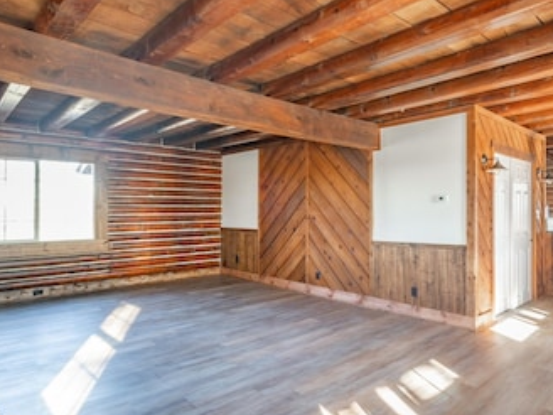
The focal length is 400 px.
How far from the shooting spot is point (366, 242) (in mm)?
5809

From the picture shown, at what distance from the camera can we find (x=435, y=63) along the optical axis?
11.4ft

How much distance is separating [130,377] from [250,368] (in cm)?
98

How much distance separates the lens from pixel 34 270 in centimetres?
632

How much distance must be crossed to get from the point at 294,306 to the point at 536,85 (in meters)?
3.97

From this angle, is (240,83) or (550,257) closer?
(240,83)

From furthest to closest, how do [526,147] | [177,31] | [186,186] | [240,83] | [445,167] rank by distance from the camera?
[186,186], [526,147], [445,167], [240,83], [177,31]

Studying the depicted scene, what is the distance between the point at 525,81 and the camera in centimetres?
398

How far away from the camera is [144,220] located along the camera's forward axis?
7.52m

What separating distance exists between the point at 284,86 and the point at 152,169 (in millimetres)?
4377

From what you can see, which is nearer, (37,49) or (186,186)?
(37,49)

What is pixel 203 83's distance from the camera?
11.5ft

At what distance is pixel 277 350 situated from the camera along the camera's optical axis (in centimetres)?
389

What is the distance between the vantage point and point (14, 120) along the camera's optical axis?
239 inches

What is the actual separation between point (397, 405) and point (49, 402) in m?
2.46

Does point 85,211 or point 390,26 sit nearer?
point 390,26

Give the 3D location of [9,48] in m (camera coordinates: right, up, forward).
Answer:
(-1.69, 1.01, 2.60)

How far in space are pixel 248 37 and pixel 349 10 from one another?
91 centimetres

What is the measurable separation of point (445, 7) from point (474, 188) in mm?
2679

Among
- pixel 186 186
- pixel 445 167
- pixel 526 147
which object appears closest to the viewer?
pixel 445 167

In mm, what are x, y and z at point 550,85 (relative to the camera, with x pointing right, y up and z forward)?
(2764, 1225, 3892)

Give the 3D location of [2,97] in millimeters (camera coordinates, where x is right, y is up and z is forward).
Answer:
(-2772, 1123, 4164)

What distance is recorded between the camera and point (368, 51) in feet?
10.4
